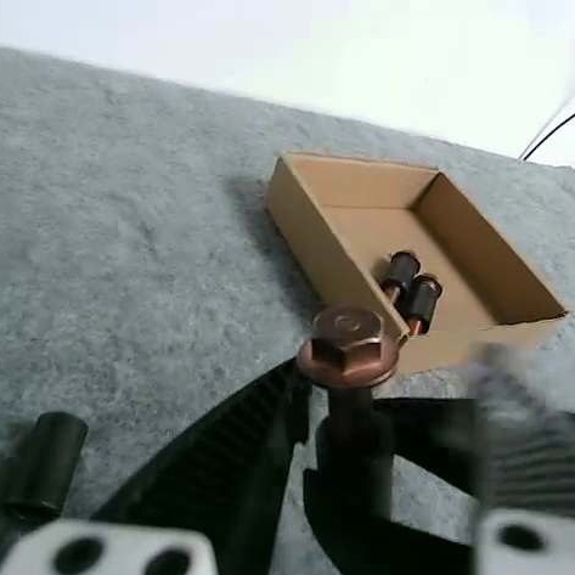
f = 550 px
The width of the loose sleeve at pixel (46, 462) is 1.8 centimeters.
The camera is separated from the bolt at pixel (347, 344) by 10.2 centimeters.
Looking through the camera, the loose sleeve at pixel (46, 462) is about 18.0 centimeters away.
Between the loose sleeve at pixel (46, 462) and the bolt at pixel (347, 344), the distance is 13.2 centimeters.
